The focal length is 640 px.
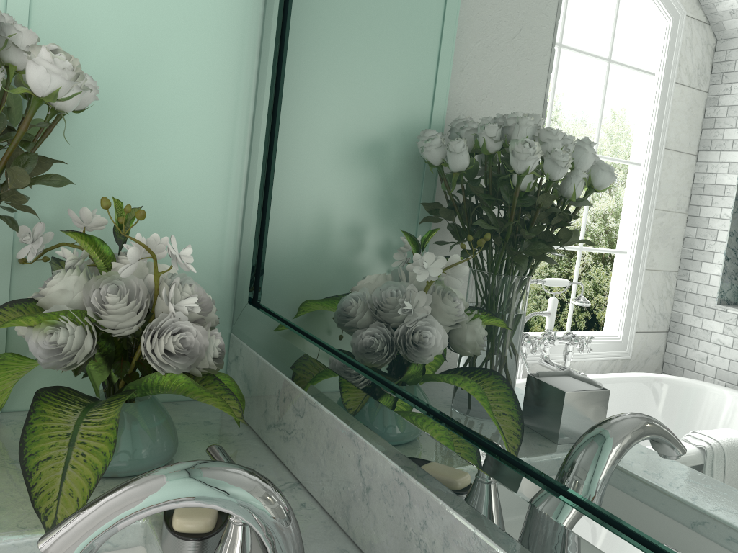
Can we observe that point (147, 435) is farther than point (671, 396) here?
Yes

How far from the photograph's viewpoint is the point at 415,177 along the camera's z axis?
752mm

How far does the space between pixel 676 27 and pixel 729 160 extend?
112 mm

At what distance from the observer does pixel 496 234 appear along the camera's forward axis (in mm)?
627

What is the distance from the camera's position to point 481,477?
601 mm

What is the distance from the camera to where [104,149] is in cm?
109

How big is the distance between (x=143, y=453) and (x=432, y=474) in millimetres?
451

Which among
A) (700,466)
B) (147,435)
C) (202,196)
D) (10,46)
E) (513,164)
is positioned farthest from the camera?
(202,196)

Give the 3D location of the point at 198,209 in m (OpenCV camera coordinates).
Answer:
(-0.32, -0.08, 1.19)

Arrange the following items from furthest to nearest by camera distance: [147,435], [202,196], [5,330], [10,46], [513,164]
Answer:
[202,196], [5,330], [147,435], [10,46], [513,164]

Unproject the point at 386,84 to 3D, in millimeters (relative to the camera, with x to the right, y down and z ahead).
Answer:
(23, -213, 822)

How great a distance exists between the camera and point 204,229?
1198 mm

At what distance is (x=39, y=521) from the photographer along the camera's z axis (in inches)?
30.3

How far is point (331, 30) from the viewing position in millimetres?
971

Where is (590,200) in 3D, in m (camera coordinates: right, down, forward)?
(0.18, -0.04, 0.53)

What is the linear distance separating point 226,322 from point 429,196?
2.16ft

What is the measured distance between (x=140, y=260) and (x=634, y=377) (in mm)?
698

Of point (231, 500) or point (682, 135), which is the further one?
point (231, 500)

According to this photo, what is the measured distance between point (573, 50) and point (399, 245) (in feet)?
1.02

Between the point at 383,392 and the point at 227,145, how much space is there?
64 cm

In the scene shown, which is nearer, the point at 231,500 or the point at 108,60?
the point at 231,500

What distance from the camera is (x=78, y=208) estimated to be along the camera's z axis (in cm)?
109

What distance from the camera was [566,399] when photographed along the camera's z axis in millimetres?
539
